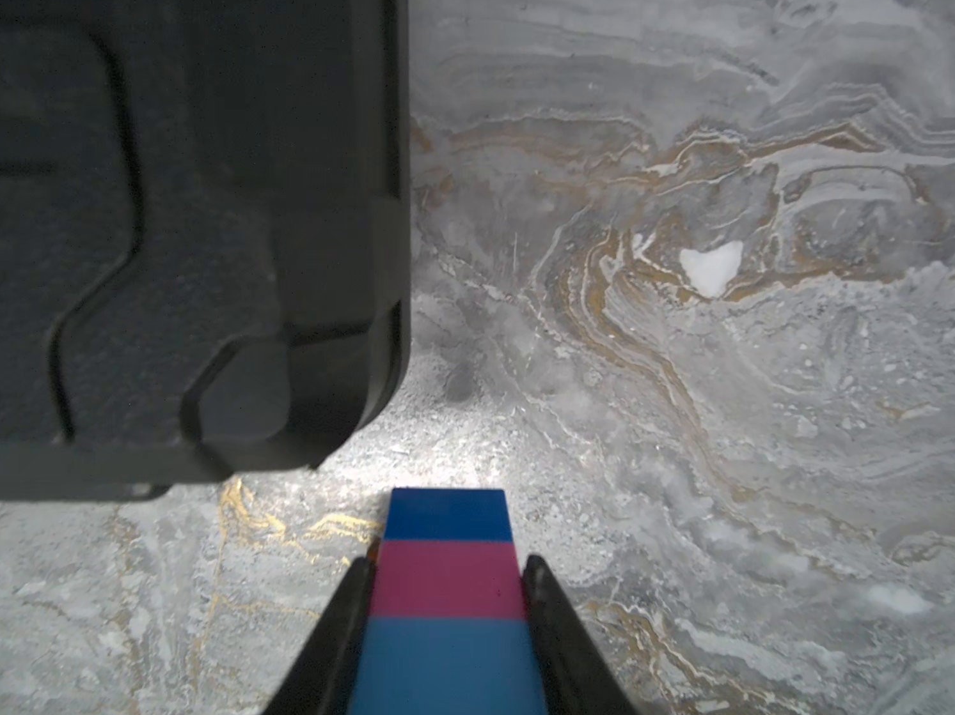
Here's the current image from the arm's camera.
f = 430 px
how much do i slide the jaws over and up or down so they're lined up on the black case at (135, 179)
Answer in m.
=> left 0.047 m, up 0.079 m
